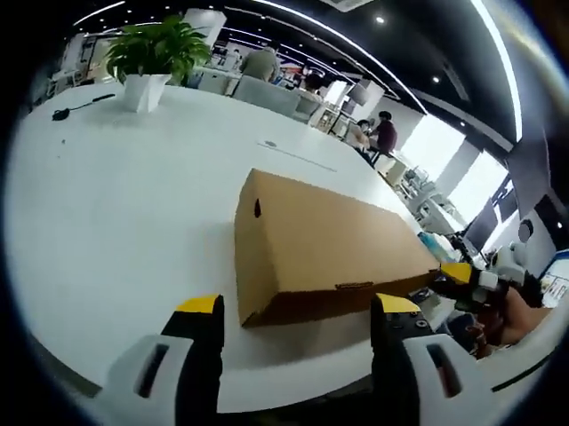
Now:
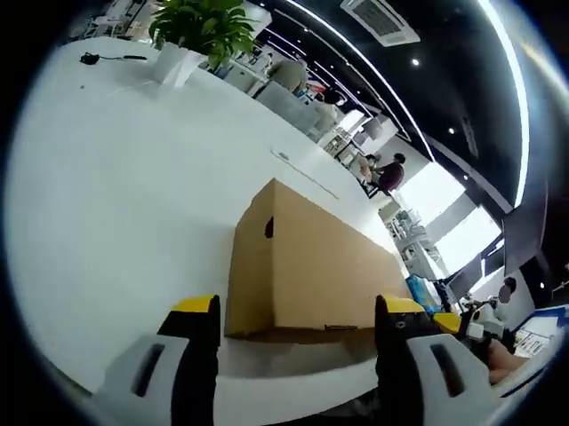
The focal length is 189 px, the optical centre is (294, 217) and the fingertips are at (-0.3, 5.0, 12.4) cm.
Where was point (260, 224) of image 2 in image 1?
[250, 211]
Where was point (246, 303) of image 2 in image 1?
[252, 284]
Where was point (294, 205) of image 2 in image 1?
[280, 188]
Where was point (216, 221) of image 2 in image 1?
[211, 221]
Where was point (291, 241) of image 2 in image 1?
[283, 222]
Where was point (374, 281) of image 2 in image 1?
[383, 243]
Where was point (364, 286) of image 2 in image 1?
[371, 248]
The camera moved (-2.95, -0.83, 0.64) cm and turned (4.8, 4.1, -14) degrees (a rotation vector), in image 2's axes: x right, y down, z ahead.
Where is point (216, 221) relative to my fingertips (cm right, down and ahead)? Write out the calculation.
In image 1: (211, 221)
Lens distortion: small
With the camera's turn undone = (211, 221) rotated by (-4.8, -4.1, 14) degrees = (194, 214)
Disparity in x = 194 - 216 = -22 px
Pixels from centre = 194 - 294 = -100 px
Depth = (focal length · move right - pixels from centre · move ahead) / disparity = (189 · (-2.95) - (-100) · 0.64) / (-22) = (-557.55 - (-64)) / (-22) = -493.55 / (-22) = 22.4 cm
Right of the camera ≈ -9.8 cm
Down from the camera ≈ 0.5 cm
Offset = (right, down, depth) - fingertips = (-9.8, 0.5, 22.4) - (-0.3, 5.0, 12.4) = (-9.5, -4.5, 10.0) cm
Would closing now pinch that exact spot? no
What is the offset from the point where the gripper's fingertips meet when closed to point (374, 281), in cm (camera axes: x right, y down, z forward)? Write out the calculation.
In image 1: (383, 243)
Lens distortion: too large to triangulate
Depth ≈ 20.8 cm
Right of the camera ≈ 9.9 cm
Down from the camera ≈ 8.0 cm
Offset = (right, down, depth) - fingertips = (9.9, 8.0, 20.8) - (-0.3, 5.0, 12.4) = (10.2, 3.0, 8.4) cm
Would closing now pinch that exact spot? no
